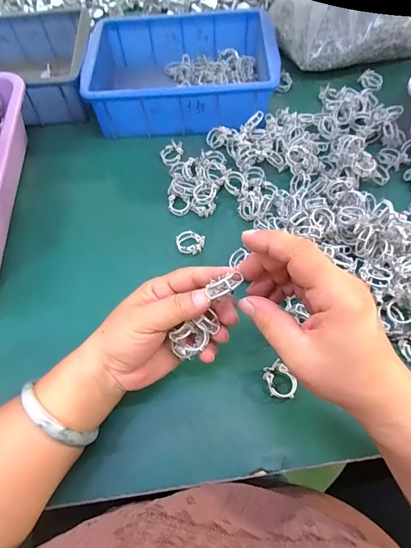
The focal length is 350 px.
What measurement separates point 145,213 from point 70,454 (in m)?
0.258

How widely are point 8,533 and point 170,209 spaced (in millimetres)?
318

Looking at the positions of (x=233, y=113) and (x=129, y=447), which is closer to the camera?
(x=129, y=447)

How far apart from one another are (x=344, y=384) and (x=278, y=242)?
8.9 centimetres

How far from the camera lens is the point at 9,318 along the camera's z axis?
0.363 metres

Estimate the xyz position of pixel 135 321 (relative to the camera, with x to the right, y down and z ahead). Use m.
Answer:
(-0.050, 0.034, 0.251)

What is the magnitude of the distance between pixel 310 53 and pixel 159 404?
0.492m

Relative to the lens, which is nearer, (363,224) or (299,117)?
(363,224)

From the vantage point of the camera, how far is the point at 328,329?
19.8 centimetres

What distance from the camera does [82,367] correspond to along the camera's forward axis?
260 mm

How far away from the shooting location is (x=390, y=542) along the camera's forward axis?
1.025 feet

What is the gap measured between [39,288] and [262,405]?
0.847ft

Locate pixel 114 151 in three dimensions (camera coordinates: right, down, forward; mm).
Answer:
(-122, -164, 467)

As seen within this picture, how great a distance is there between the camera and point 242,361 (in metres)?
0.320

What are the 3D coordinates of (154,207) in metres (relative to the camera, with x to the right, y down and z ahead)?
(-0.060, -0.079, 0.417)

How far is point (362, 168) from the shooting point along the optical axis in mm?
383

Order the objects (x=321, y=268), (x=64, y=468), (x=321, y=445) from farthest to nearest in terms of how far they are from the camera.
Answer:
(x=321, y=445)
(x=64, y=468)
(x=321, y=268)

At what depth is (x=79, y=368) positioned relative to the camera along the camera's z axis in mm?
261

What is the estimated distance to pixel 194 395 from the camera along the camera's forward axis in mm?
305

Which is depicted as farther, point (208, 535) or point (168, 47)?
point (168, 47)

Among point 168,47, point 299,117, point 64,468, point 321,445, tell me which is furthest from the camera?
point 168,47

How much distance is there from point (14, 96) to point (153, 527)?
1.485ft

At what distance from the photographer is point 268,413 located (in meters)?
0.305
